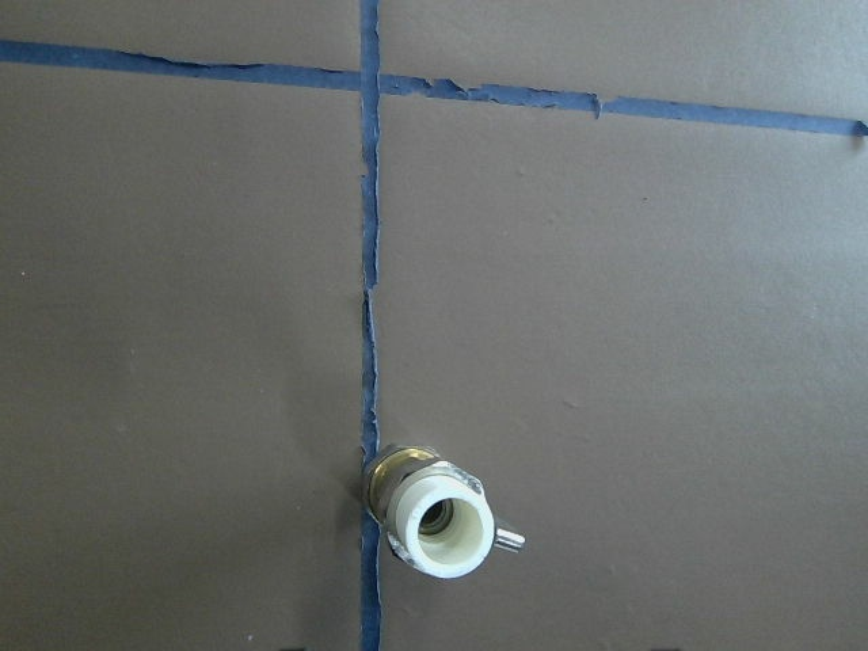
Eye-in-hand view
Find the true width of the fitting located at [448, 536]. 4cm
